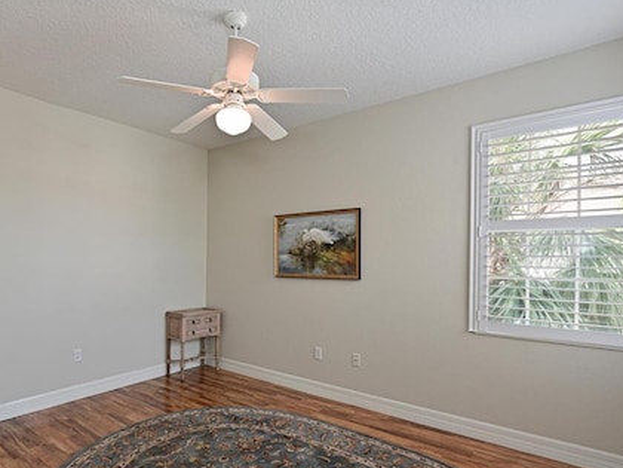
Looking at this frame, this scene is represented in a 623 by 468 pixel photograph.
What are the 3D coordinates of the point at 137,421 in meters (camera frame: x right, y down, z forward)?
(-1.46, 1.56, 2.95)

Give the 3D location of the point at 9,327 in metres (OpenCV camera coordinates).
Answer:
(-2.59, 0.80, 2.92)

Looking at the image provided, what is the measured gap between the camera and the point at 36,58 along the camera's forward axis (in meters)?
2.60

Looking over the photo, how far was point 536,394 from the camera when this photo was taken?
300 cm

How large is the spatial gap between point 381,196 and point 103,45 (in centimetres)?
253

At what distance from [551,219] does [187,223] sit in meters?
3.60

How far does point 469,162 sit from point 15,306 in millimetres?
3965

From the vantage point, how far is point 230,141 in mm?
4677

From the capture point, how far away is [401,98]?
3.69 m

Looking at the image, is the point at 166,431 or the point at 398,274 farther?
the point at 398,274

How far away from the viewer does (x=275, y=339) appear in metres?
4.27

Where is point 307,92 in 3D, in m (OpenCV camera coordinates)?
(-0.05, -0.80, 2.35)

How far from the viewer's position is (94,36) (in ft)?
7.91

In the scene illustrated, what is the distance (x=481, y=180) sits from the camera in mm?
3314

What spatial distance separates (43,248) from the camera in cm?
322

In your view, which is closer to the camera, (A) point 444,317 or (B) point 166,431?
(B) point 166,431

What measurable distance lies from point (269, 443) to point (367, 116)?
9.68ft

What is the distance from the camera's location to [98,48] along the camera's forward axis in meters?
2.54

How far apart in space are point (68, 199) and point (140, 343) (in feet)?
5.63

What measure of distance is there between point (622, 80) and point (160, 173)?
3.97 metres

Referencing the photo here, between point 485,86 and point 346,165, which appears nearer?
point 485,86

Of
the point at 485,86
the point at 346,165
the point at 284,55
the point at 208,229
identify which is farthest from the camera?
the point at 208,229

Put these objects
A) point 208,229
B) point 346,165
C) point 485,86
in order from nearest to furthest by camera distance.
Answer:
point 485,86 < point 346,165 < point 208,229
